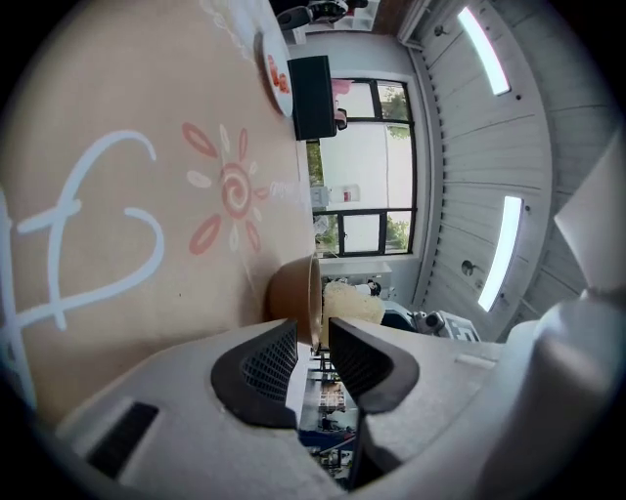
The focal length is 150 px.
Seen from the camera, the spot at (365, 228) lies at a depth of 289.2 cm.
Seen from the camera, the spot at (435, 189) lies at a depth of 211.4 cm.
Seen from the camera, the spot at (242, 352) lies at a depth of 5.9 cm.
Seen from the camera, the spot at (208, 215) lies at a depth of 7.9 cm.
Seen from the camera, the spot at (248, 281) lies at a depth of 12.1 cm.
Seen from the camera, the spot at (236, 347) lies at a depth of 6.2 cm.
